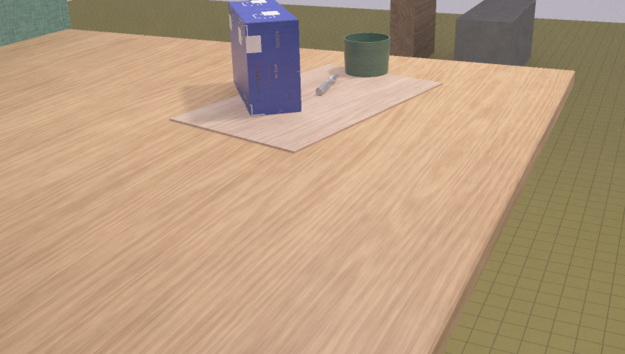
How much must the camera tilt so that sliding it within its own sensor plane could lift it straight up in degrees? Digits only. 23
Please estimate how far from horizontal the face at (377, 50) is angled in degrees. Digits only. 87
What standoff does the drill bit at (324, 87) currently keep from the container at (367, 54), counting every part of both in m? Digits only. 0.031
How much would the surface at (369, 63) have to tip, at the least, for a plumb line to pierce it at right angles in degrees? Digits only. 87
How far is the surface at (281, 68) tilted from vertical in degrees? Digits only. 0
